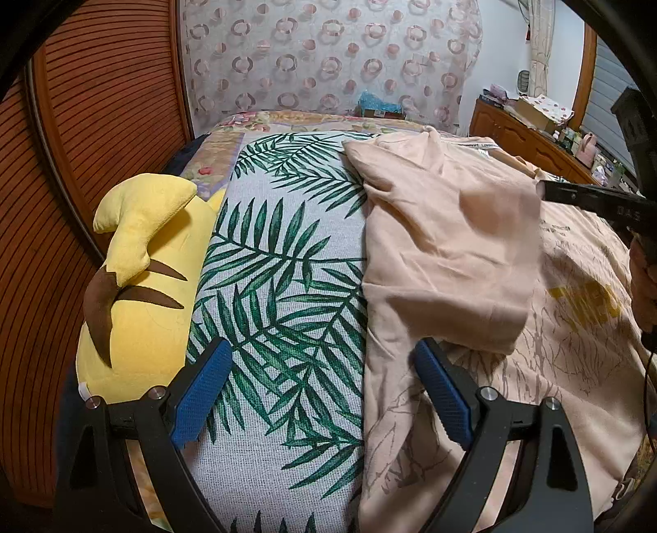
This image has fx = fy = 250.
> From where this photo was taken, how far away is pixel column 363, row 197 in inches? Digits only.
8
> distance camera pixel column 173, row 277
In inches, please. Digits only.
11
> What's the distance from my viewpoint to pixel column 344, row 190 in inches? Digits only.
8
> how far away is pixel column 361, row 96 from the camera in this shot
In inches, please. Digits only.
61
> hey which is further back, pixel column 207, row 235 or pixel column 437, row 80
pixel column 437, row 80
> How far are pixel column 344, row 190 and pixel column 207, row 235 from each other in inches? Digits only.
10
